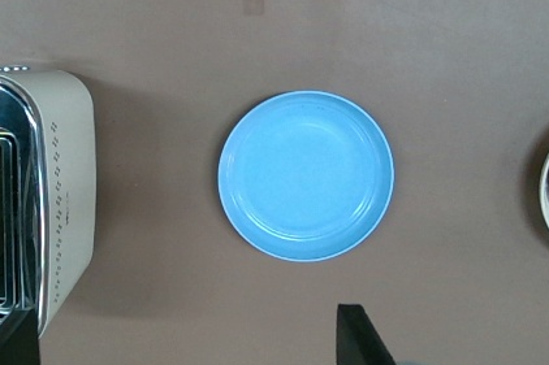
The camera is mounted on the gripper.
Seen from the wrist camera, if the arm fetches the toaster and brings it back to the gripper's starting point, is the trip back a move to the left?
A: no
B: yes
A

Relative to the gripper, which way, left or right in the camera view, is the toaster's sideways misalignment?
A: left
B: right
A

